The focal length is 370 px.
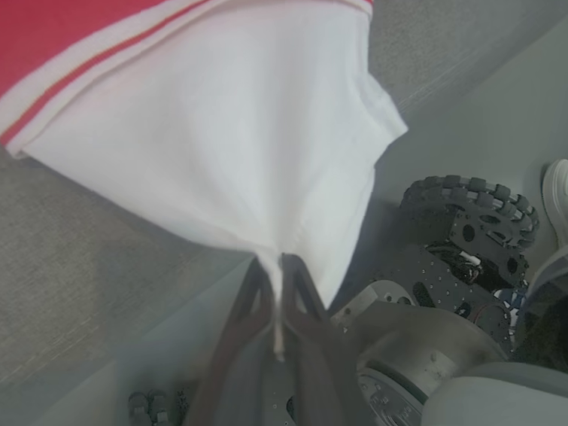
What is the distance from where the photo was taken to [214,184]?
0.142m

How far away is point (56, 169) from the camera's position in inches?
5.56

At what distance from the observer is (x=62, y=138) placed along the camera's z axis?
14.5cm

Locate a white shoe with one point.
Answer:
(563, 193)

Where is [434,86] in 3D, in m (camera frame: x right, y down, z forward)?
(0.104, -0.088, 0.257)

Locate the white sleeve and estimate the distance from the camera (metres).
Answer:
(224,138), 0.146 metres

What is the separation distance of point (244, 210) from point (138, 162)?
0.155 ft

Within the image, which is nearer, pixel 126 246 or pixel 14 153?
pixel 14 153

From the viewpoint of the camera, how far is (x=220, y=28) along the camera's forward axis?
16.2 cm

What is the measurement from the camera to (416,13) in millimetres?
241

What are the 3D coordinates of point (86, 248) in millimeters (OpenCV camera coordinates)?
(-84, 15, 156)

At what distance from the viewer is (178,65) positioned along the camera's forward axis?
0.156m

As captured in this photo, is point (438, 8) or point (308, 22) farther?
point (438, 8)

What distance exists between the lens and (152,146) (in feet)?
0.483

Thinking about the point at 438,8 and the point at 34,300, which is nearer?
the point at 34,300

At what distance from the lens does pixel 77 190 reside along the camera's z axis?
0.149 m

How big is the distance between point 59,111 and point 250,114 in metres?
0.075

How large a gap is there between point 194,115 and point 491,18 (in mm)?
259
